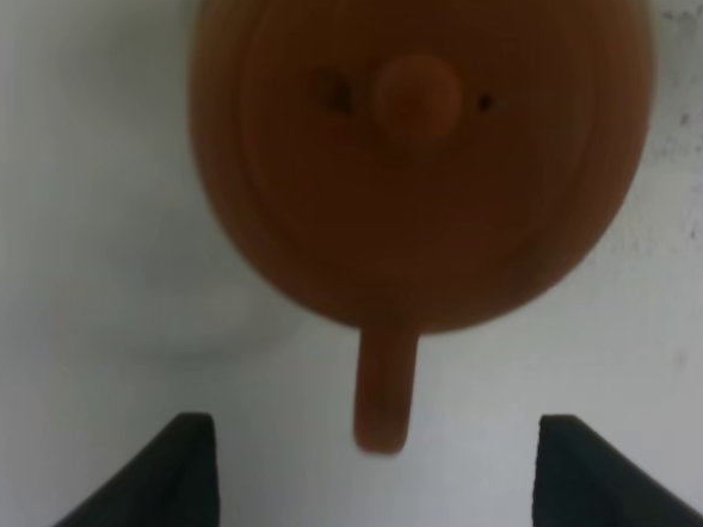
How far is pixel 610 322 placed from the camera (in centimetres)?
20.0

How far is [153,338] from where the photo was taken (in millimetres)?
202

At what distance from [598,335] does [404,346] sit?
0.273 feet

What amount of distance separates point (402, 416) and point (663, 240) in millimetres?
95

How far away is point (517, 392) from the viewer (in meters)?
0.205

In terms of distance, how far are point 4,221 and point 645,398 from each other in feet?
0.595

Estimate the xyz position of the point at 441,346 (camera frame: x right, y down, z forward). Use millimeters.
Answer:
(25, 23, 203)

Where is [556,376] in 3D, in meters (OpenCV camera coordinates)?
(0.057, 0.031, 0.203)

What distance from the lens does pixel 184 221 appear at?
0.640 ft

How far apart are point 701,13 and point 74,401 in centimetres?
19.5

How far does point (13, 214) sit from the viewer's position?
0.640ft

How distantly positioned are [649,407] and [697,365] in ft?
0.057

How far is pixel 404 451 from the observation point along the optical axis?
8.24 inches

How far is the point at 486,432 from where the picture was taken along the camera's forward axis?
207mm

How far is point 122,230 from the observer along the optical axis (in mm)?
196

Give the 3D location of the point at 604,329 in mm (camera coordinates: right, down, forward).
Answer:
(69, 18, 200)

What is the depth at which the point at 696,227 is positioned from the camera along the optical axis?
0.636 feet

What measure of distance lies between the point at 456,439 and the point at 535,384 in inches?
1.07
